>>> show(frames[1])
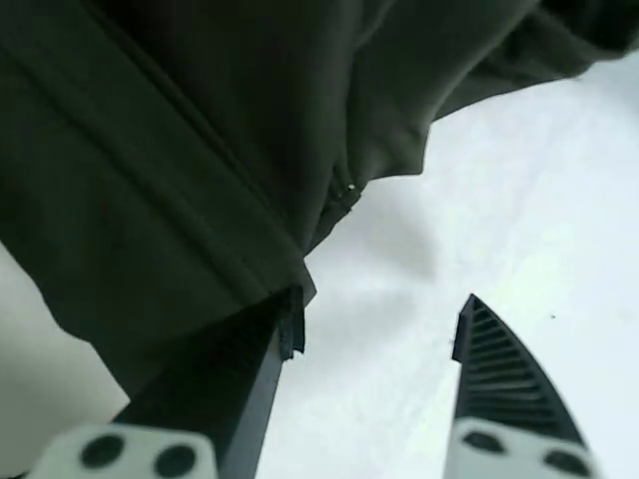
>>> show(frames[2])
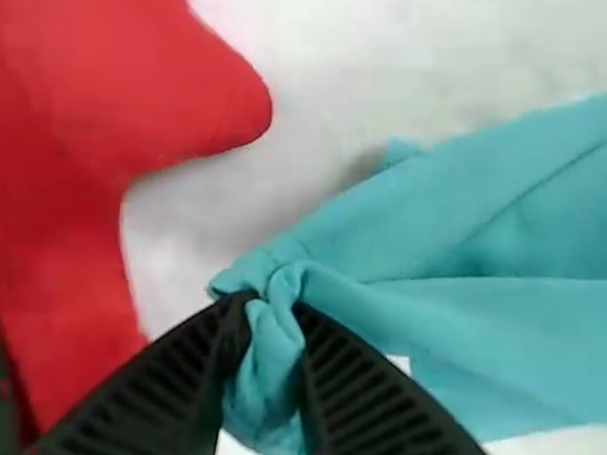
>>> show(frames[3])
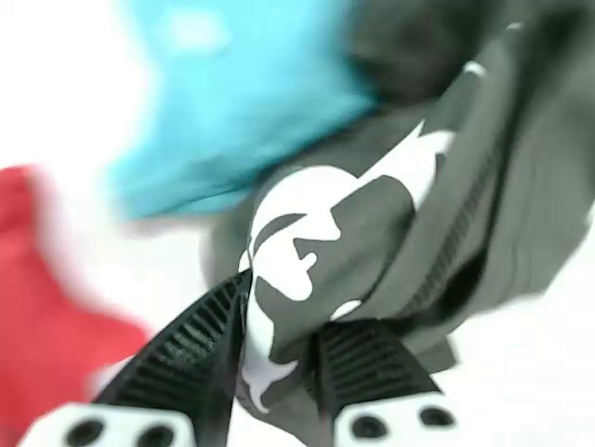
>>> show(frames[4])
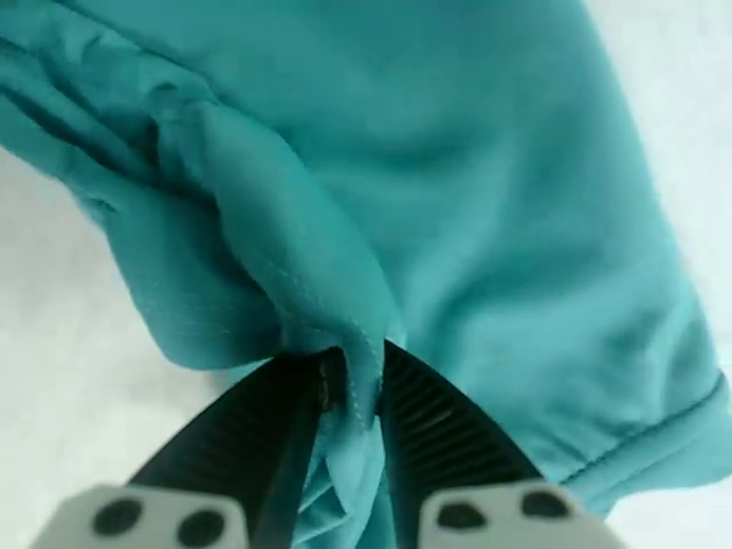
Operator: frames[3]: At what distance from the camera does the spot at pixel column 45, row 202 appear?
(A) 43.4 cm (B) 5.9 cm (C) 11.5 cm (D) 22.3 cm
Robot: (D)
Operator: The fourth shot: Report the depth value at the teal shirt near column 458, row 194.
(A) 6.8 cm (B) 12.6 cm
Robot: (B)
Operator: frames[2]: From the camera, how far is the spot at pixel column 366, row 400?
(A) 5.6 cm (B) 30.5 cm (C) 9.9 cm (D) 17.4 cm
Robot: (C)
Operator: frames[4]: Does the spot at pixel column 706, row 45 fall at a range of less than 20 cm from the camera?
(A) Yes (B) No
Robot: (A)
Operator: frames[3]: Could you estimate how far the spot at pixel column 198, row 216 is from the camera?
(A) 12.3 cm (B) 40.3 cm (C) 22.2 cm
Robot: (C)
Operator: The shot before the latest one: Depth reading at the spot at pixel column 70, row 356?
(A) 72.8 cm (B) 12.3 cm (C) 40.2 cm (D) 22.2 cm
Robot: (D)
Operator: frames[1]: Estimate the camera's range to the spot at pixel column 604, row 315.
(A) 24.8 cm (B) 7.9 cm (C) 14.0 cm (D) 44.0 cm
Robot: (C)
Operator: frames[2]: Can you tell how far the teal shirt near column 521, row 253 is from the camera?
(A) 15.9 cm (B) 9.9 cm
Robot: (A)
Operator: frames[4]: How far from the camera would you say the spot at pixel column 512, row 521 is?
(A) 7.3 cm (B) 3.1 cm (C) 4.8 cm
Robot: (A)
